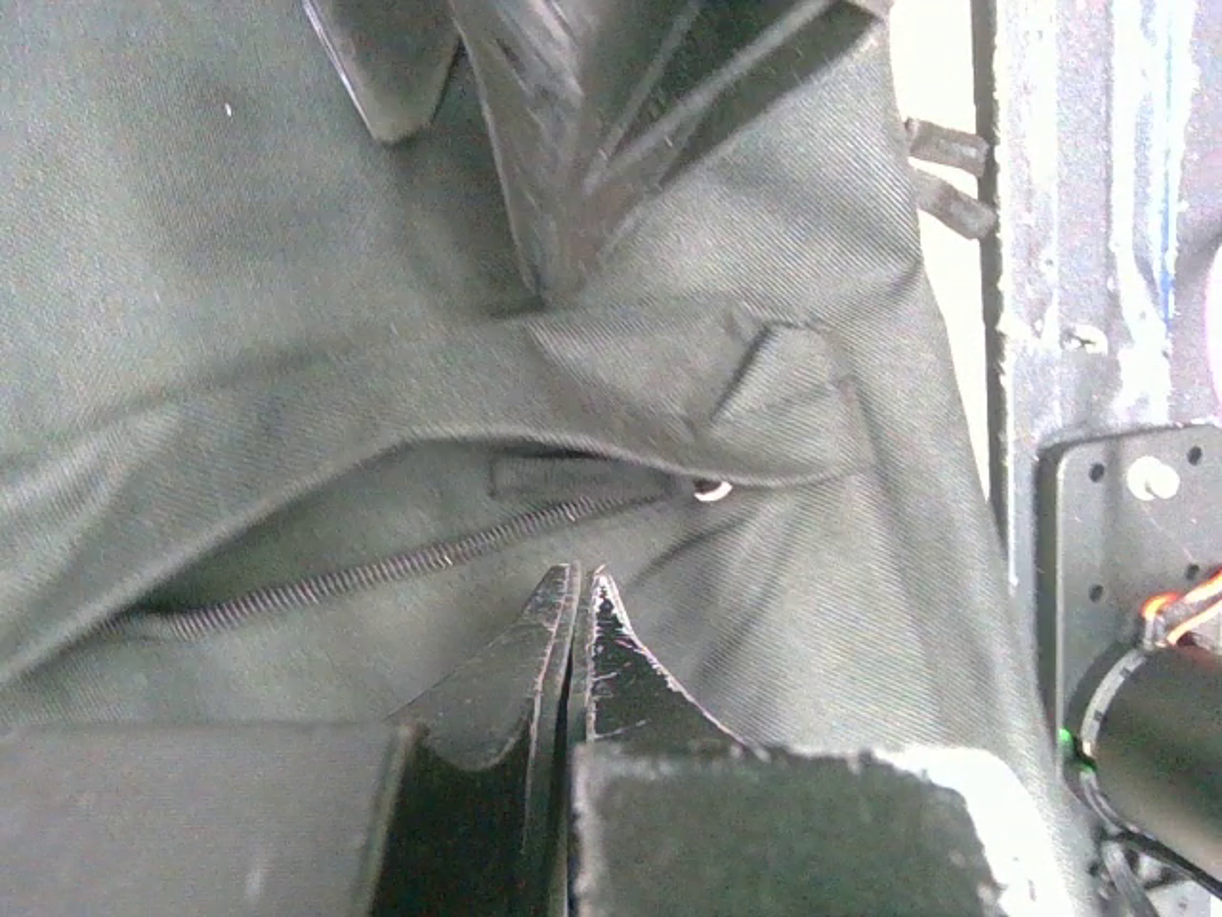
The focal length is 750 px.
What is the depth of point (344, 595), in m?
0.17
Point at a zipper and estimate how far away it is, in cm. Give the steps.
Location: (222, 616)
Opposite edges: (118, 636), (672, 497)
Apparent size = sqrt((672 - 118)^2 + (636 - 497)^2) = 571 px
Actual size: about 12.9 cm
Depth = focal length * actual size / apparent size = 750 * 12.9 / 571 = 16.9 cm
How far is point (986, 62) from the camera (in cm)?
21.7
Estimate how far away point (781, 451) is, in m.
0.18
